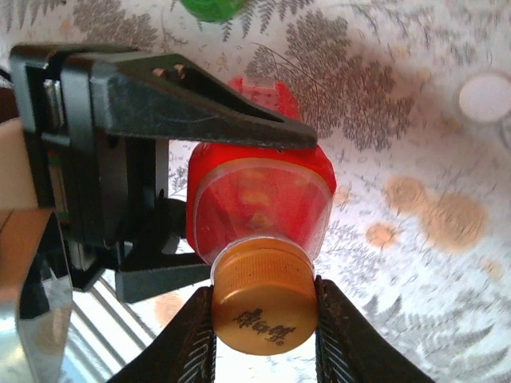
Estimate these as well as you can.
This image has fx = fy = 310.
If the orange cap at pixel column 259, row 307 were stacked directly on top of the white cap at pixel column 485, row 96, which way would the orange cap at pixel column 259, row 307 have to shift sideways in the image: left or right?
right
Plotting raw top-origin pixel (x, y) centers on a standard y-up chart, which point sits nearer the chart's top, the orange cap at pixel column 259, row 307 or the white cap at pixel column 485, row 96?
the orange cap
If a wiper moved leftward across the whole photo, which would it pass later, the orange cap at pixel column 259, row 307 or the white cap at pixel column 485, row 96?
the orange cap
